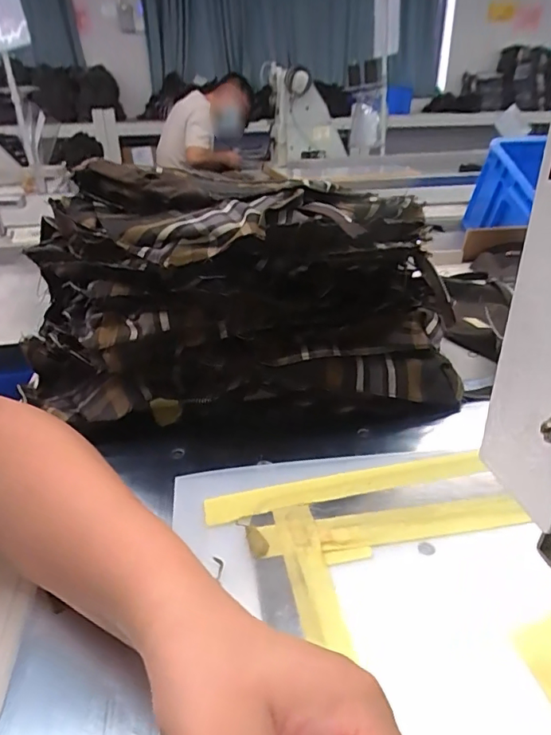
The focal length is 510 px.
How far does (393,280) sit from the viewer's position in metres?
0.470

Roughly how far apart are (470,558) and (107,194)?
0.403 meters

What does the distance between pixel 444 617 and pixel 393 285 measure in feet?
0.943

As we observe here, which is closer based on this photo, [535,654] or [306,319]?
[535,654]

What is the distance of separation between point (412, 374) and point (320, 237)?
0.147 metres

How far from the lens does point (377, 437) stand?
0.407 meters

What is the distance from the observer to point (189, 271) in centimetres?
38.0

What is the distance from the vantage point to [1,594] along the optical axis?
0.960ft

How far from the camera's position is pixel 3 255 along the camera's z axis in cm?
107.3

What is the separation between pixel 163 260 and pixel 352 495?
208mm

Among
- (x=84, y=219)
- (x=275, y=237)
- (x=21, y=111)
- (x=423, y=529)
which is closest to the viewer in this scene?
(x=423, y=529)

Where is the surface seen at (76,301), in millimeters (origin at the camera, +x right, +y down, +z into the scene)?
(-173, -57, 443)

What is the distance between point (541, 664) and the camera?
241 millimetres

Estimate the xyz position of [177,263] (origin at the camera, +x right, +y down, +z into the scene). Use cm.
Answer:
(-6.9, -7.3, 35.7)

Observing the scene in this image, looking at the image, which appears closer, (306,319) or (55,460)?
(55,460)

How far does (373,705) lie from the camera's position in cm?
16.1

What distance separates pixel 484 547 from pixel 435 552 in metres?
0.030

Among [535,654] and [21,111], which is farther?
[21,111]

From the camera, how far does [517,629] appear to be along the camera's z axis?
10.10 inches

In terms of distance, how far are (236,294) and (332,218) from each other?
0.293 feet

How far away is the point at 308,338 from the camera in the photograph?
412 mm

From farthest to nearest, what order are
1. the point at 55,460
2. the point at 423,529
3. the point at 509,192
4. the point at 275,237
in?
the point at 509,192, the point at 275,237, the point at 423,529, the point at 55,460

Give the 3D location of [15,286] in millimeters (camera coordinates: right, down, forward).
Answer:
(-530, -165, 1040)
